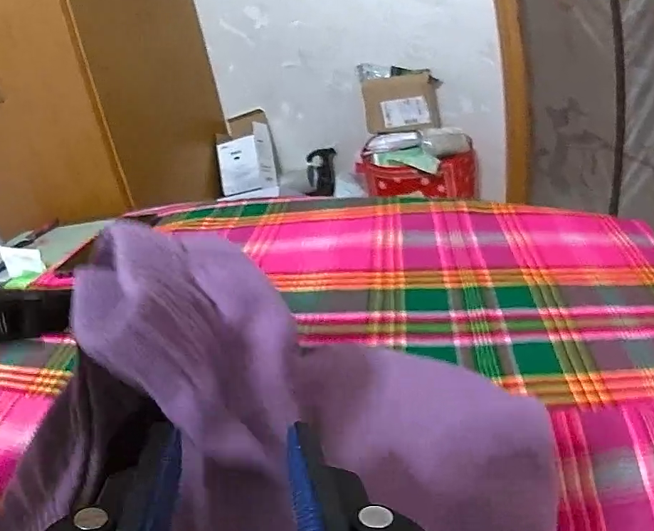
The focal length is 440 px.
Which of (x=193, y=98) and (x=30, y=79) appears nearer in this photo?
(x=30, y=79)

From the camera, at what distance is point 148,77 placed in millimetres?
1112

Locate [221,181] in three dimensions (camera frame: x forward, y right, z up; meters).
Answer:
(1.502, -0.362, 0.300)

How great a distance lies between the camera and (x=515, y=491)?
164 mm

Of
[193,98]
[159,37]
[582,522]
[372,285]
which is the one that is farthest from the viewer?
[193,98]

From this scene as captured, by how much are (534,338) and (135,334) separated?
283 millimetres

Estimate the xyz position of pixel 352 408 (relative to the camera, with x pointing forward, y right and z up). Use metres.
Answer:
(0.207, 0.014, -0.069)

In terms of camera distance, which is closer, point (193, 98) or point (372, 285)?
point (372, 285)

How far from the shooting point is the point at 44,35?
85.2 centimetres

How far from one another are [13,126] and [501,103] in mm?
1456

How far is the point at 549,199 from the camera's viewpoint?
4.883 ft

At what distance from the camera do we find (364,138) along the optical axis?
137.6cm

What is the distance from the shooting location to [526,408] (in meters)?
0.20

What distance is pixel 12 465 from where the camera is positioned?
234mm

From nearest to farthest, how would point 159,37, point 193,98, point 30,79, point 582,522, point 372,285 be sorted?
1. point 582,522
2. point 372,285
3. point 30,79
4. point 159,37
5. point 193,98

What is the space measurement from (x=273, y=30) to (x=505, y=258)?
1.19m

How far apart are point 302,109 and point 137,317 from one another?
1.37 meters

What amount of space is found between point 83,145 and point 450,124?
1.05m

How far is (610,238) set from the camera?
41.8 centimetres

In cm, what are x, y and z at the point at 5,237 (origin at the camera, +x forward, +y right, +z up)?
(138.3, -123.7, 14.9)

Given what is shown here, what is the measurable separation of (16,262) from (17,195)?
2.587 ft

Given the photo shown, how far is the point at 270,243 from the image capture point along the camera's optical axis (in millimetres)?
476

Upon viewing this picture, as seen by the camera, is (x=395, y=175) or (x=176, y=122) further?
(x=176, y=122)
